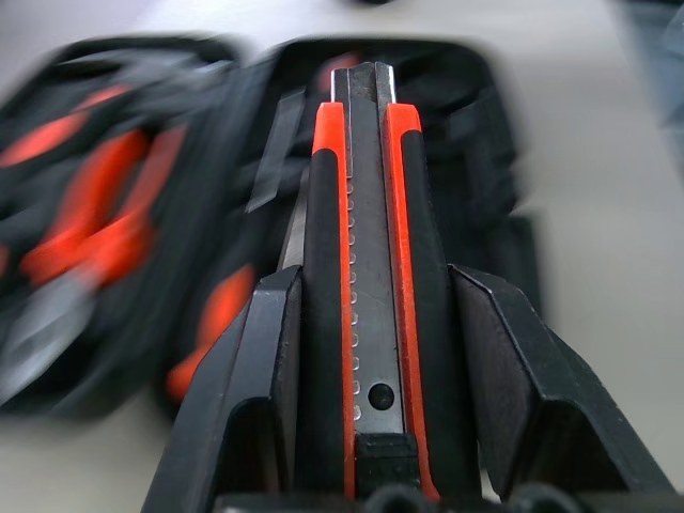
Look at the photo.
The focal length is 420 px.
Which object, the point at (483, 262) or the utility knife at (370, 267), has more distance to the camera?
The point at (483, 262)

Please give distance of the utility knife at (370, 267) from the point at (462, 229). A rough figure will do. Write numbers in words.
Eleven centimetres

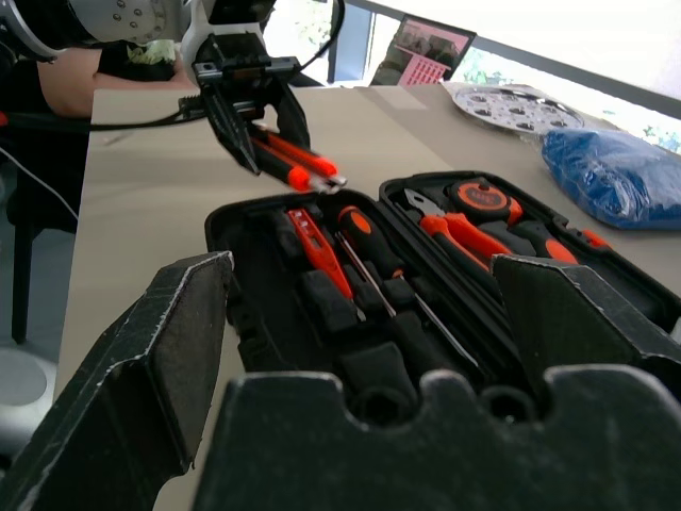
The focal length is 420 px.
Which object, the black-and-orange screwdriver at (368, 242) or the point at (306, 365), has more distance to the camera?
The black-and-orange screwdriver at (368, 242)

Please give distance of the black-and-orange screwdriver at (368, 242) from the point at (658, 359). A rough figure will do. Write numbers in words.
Twenty-six centimetres

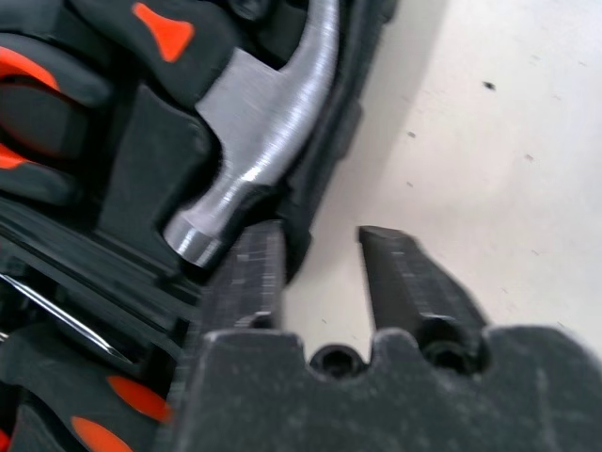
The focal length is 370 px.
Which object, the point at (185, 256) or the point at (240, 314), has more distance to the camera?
The point at (185, 256)

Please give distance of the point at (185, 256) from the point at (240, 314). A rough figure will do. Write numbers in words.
Five centimetres

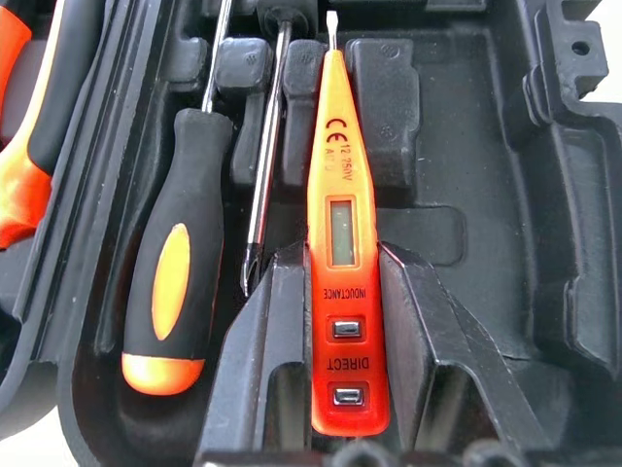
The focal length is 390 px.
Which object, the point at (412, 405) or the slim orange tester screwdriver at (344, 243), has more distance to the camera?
The slim orange tester screwdriver at (344, 243)

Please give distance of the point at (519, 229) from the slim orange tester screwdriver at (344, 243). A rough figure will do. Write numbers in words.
Six centimetres

